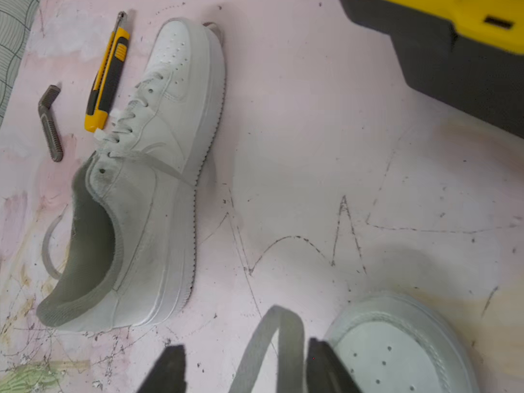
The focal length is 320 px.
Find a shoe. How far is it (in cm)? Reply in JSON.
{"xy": [127, 276], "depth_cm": 24.8}
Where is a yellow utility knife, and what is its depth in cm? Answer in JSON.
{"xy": [117, 49], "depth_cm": 42.8}
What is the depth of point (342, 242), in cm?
24.3
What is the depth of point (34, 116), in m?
0.55
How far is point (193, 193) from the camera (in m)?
0.32
